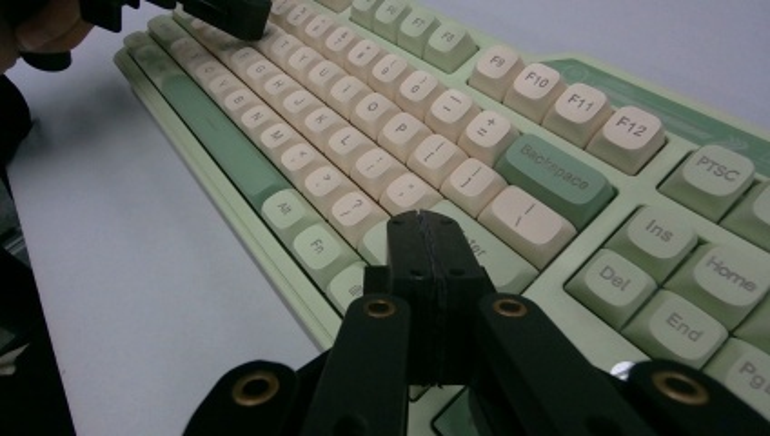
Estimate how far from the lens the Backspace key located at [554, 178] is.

130 millimetres

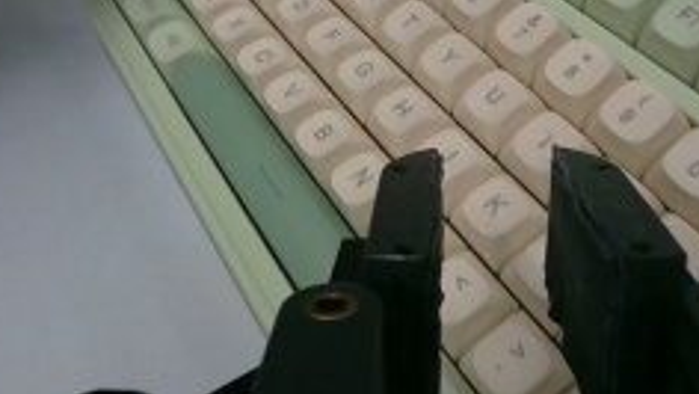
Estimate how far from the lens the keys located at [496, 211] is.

143 millimetres

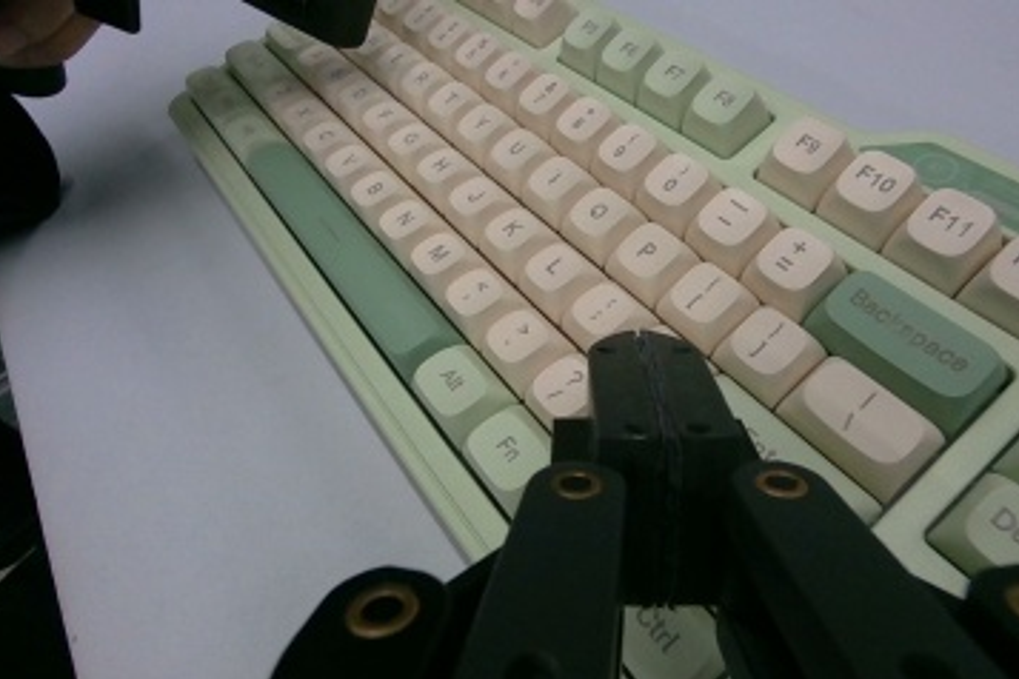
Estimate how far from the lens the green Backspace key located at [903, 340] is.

123 millimetres

